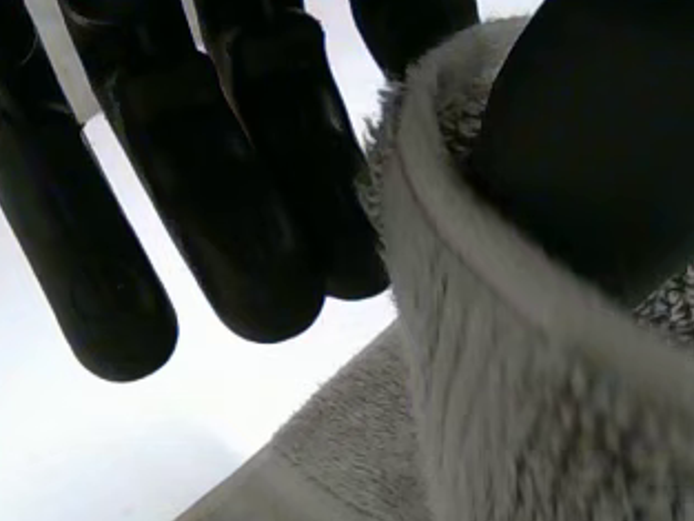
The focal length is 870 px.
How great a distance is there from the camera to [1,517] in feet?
1.205

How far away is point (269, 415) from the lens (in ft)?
1.158

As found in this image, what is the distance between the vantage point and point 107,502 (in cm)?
35.2

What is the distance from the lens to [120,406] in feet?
1.296

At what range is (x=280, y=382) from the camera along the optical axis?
1.196ft
